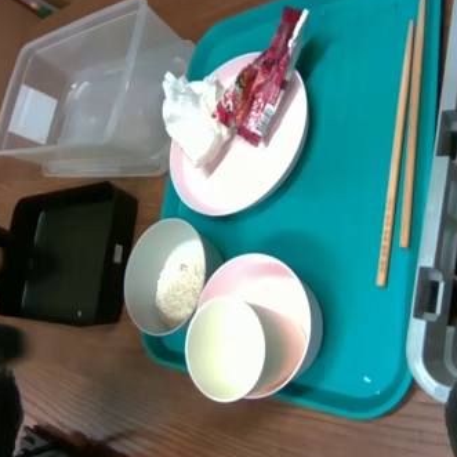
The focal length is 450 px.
[request] Which would be closer to the fingertips, the thin wooden chopstick seen at (x=409, y=43) or the teal tray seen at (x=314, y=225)?
[reply] the teal tray
[request] Advance the TCP 20 cm along its approach direction: would it remain short of the white napkin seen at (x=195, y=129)?
[reply] yes
[request] How far ahead, along the approach direction, is the bowl seen at (x=160, y=290) from the gripper fingers?
[reply] 36.0 cm
